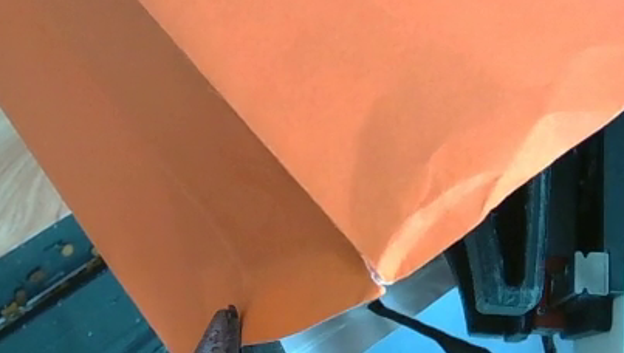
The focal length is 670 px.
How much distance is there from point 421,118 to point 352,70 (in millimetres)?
13

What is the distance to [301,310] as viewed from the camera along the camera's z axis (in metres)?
0.118

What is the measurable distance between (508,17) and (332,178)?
38 mm

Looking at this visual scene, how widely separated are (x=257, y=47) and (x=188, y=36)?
0.012m

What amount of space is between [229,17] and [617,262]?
0.315 ft

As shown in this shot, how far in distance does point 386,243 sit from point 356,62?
0.094 ft

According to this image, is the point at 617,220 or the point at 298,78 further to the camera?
the point at 617,220

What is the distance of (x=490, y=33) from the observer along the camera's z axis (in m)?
0.109

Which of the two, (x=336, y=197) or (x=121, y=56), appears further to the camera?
(x=121, y=56)

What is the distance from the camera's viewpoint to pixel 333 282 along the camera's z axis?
11.1 cm

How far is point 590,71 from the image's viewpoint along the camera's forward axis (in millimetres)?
109

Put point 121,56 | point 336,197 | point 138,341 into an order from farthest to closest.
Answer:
point 138,341
point 121,56
point 336,197

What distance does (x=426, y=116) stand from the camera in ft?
0.342

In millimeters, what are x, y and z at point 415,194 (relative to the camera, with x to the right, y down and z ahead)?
(15, 3, 100)

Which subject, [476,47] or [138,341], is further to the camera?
[138,341]

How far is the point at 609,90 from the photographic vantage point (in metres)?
0.109

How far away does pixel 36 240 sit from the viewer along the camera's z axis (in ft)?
1.127

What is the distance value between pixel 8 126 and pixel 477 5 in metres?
0.262

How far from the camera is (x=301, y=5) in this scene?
10.9cm

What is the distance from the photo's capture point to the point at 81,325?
350mm

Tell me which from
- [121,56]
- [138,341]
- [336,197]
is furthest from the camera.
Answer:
[138,341]

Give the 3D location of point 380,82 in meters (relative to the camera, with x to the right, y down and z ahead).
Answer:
(0.010, -0.014, 0.106)

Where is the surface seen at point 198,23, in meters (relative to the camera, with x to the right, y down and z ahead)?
(-0.018, -0.024, 0.109)
